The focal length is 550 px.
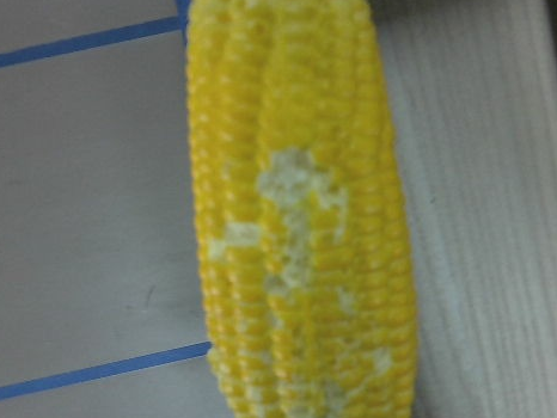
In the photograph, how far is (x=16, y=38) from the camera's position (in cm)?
40.1

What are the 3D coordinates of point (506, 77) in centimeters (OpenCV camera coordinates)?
(12.4, -7.2, 30.5)

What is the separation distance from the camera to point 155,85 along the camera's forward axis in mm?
410

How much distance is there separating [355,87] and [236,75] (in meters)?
0.03

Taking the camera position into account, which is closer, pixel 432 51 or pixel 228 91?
pixel 228 91

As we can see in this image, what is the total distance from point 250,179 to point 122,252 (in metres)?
0.32

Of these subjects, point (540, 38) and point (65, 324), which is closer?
point (540, 38)

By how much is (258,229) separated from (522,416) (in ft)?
0.94

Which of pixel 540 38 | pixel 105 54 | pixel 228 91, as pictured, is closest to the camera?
pixel 228 91

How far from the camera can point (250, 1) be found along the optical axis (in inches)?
4.56

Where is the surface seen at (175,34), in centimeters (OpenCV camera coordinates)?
(-7.5, -12.7, 40.9)

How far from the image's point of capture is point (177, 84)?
16.19 inches

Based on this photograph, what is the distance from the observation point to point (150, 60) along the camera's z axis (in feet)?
1.34

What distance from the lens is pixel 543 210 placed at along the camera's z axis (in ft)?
1.02

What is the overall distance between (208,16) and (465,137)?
22.4cm

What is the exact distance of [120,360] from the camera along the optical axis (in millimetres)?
424

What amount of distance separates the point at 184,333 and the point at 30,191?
15.6 cm

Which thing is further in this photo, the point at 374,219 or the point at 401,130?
the point at 401,130

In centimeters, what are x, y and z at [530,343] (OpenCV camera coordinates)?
(14.8, 7.9, 32.3)

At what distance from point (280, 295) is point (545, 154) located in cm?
24.6

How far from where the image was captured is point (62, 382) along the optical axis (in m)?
0.42

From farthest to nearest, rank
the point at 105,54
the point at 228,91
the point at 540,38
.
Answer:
the point at 105,54
the point at 540,38
the point at 228,91

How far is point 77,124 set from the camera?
0.41m
